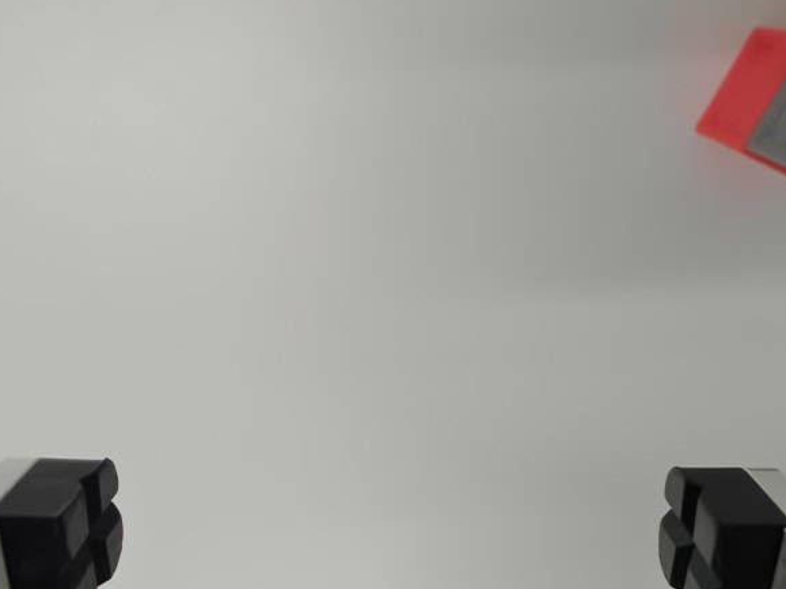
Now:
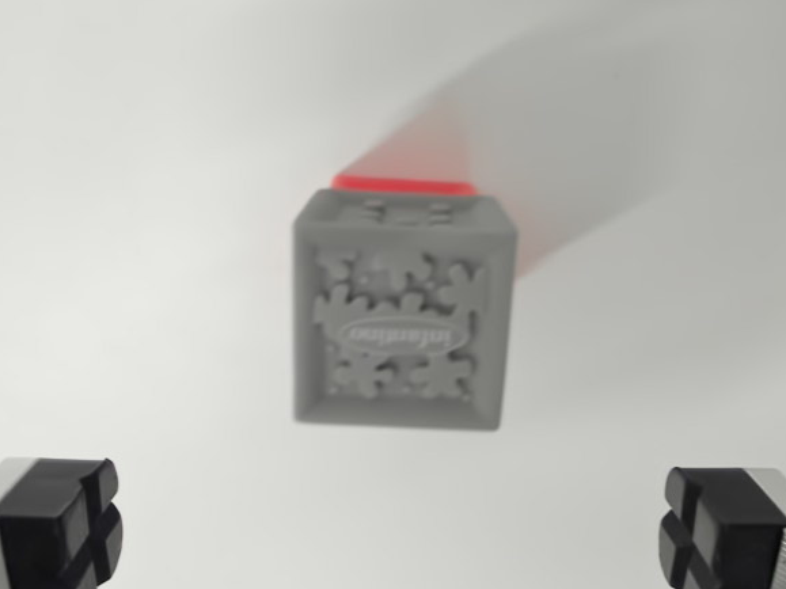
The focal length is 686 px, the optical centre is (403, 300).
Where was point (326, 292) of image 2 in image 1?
out of view
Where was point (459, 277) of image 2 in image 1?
out of view
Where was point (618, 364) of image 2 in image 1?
out of view
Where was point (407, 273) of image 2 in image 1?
out of view
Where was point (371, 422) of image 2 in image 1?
out of view
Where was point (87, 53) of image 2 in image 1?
out of view
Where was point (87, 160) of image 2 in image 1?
out of view
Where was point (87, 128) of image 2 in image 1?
out of view
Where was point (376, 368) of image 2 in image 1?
out of view
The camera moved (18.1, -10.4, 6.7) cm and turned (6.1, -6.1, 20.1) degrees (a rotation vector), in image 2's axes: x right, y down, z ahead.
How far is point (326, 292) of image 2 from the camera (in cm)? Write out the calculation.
Match in image 1: out of view, so can't triangulate
Estimated depth: about 16.9 cm
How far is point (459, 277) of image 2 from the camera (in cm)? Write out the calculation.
Match in image 1: out of view, so can't triangulate
Estimated depth: about 16.6 cm
